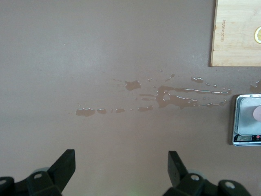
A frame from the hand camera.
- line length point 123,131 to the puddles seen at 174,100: 23.4cm
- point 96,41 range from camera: 55.7cm
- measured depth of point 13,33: 55.2cm
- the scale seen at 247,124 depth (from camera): 57.5cm
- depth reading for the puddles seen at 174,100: 59.7cm
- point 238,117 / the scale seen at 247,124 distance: 4.3cm
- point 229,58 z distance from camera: 55.6cm
